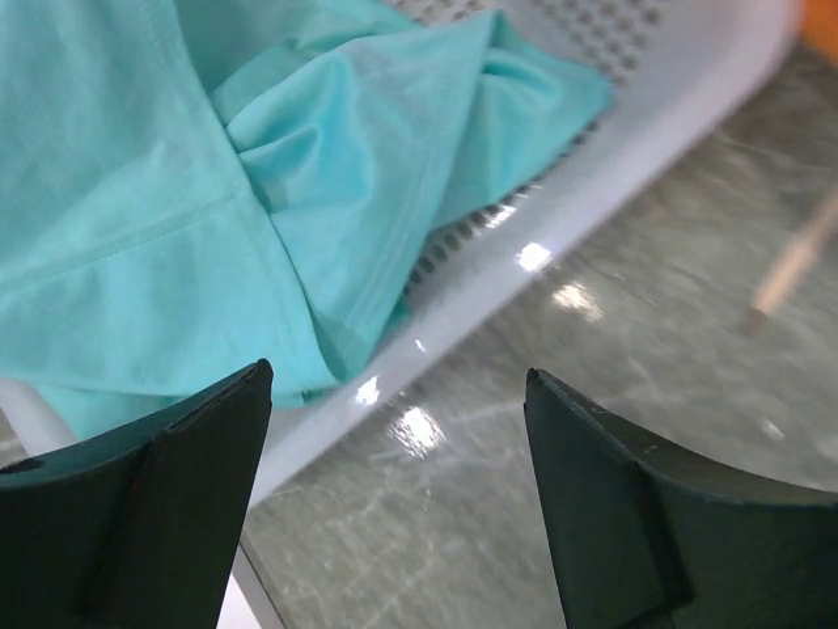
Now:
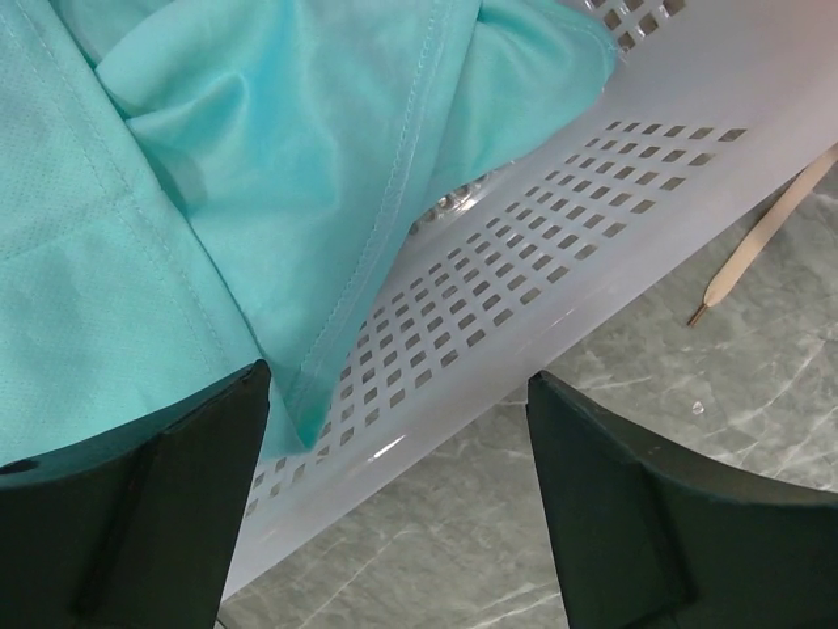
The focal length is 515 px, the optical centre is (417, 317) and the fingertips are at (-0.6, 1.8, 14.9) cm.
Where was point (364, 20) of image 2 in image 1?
[396, 78]
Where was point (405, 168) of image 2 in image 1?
[424, 172]
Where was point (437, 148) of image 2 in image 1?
[453, 160]
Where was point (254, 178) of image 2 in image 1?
[320, 190]
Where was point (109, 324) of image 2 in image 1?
[212, 285]
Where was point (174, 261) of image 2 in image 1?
[257, 242]
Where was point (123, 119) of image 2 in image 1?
[236, 153]
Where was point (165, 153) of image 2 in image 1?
[262, 175]
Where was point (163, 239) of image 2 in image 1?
[251, 226]
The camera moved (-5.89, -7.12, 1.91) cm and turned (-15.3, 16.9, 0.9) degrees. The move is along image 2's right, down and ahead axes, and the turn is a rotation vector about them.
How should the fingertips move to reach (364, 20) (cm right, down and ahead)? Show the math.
Same point in image 1: (396, 78)
Lens distortion: small
Corrected for the turn = (396, 78) rotated by (15.3, -16.9, -0.9) degrees = (210, -142)
Disparity in y = -142 - 20 = -162 px
Pixels from centre = -142 - 317 = -459 px
Depth = (focal length * move down - pixels from centre * move ahead) / disparity = (515 * (-7.12) - (-459) * 1.91) / (-162) = (-3666.8 - (-876.69)) / (-162) = -2790.11 / (-162) = 17.2 cm
Right of the camera ≈ -1.8 cm
Down from the camera ≈ -10.1 cm
From the fingertips = (right, down, depth) - fingertips = (-1.8, -10.1, 17.2) - (-0.6, 1.8, 14.9) = (-1.2, -11.9, 2.3) cm
Would the fingertips close on that exact spot? no
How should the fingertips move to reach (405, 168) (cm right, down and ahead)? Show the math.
Same point in image 1: (424, 172)
Lens distortion: small
Corrected for the turn = (424, 172) rotated by (15.3, -16.9, -0.9) degrees = (254, -3)
Disparity in y = -3 - 168 = -171 px
Pixels from centre = -3 - 317 = -320 px
Depth = (focal length * move down - pixels from centre * move ahead) / disparity = (515 * (-7.12) - (-320) * 1.91) / (-171) = (-3666.8 - (-611.2)) / (-171) = -3055.6 / (-171) = 17.9 cm
Right of the camera = (x - centre x) * depth / focal length = (405 - 417) * 17.9 / 515 = -0.4 cm
Down from the camera = (y - centre y) * depth / focal length = (168 - 317) * 17.9 / 515 = -5.2 cm
From the fingertips = (right, down, depth) - fingertips = (-0.4, -5.2, 17.9) - (-0.6, 1.8, 14.9) = (0.2, -7.0, 3.0) cm
Would the fingertips close on that exact spot? no
